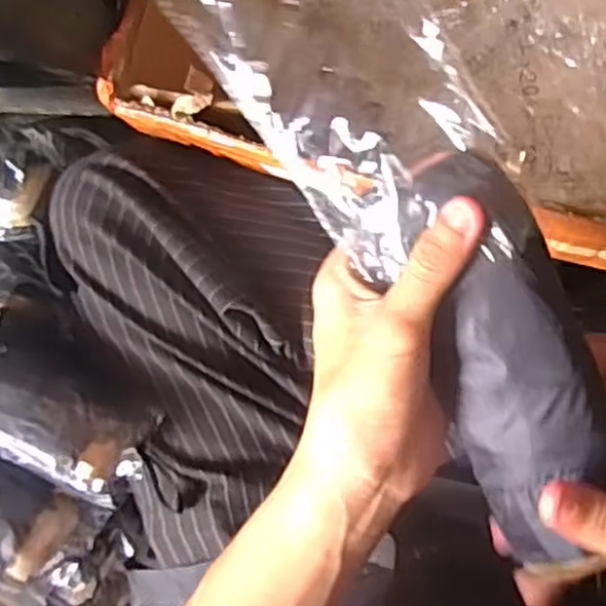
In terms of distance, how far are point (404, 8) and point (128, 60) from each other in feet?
0.704

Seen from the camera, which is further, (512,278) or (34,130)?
(34,130)

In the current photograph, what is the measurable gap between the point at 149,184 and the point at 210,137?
6.0 cm

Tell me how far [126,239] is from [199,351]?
0.083 meters

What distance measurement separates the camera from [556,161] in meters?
0.550

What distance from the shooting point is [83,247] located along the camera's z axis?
19.98 inches

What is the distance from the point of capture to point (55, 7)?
1.417 ft

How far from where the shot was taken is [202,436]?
504 millimetres

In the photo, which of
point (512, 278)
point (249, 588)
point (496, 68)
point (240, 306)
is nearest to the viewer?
point (512, 278)

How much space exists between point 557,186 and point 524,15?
135 mm

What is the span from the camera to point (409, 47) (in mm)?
317

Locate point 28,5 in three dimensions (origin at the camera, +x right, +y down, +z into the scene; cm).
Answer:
(-14.4, -15.8, 41.5)

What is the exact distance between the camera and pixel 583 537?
277 mm

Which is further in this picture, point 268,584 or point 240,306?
point 240,306

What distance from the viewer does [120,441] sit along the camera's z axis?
18.94 inches

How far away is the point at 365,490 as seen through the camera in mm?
306

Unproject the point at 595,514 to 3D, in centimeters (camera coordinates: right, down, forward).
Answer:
(10.5, 7.5, 27.8)

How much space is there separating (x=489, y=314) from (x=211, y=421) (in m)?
0.254

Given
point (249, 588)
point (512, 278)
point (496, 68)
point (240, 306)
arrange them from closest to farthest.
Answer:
point (512, 278) → point (249, 588) → point (240, 306) → point (496, 68)

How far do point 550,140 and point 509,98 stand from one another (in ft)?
0.151

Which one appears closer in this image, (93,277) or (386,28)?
(386,28)

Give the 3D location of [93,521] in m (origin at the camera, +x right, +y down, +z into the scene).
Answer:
(-0.133, 0.139, 0.544)

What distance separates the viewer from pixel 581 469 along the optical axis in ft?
0.967
